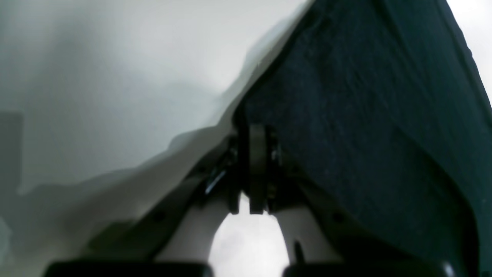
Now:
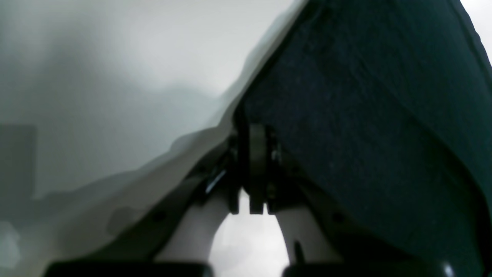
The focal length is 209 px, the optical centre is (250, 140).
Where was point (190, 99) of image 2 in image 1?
[133, 140]
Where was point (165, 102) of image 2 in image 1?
[103, 145]
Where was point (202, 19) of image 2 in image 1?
[151, 52]
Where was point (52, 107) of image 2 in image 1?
out of view
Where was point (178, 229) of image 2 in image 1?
on the gripper
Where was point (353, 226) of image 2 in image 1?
on the gripper
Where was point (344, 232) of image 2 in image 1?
on the gripper
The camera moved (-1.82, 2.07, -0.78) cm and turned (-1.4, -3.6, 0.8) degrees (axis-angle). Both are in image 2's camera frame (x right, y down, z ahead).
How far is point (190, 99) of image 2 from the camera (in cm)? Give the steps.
Same point in image 1: (133, 140)
Lens distortion: small
With the camera's turn undone = (133, 140) rotated by (1.4, 3.6, -0.8) degrees = (150, 136)
Disparity in x = 150 − 190 = -40 px
Pixels from centre = 150 − 250 = -100 px
Depth = (focal length × move right − pixels from centre × move ahead) ÷ disparity = (209 × (-1.82) − (-100) × (-0.78)) ÷ (-40) = (-380.38 − 78) ÷ (-40) = -458.38 ÷ (-40) = 11.5 cm
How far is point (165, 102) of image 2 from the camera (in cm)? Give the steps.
Same point in image 1: (103, 145)
Lens distortion: small
With the camera's turn undone = (103, 145) rotated by (1.4, 3.6, -0.8) degrees = (122, 142)
Disparity in x = 122 − 165 = -43 px
Pixels from centre = 122 − 250 = -128 px
Depth = (focal length × move right − pixels from centre × move ahead) ÷ disparity = (209 × (-1.82) − (-128) × (-0.78)) ÷ (-43) = (-380.38 − 99.84) ÷ (-43) = -480.22 ÷ (-43) = 11.2 cm
